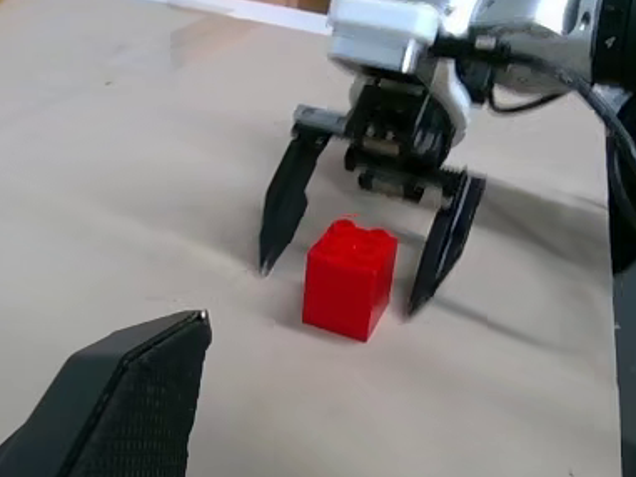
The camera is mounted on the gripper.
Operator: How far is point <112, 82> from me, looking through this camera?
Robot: ~521 millimeters.
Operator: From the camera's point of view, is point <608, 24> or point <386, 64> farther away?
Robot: Point <608, 24>.
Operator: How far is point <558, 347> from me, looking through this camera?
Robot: ~283 millimeters.
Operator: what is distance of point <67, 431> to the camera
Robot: ~66 millimeters.
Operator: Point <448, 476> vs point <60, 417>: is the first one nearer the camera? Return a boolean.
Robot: False
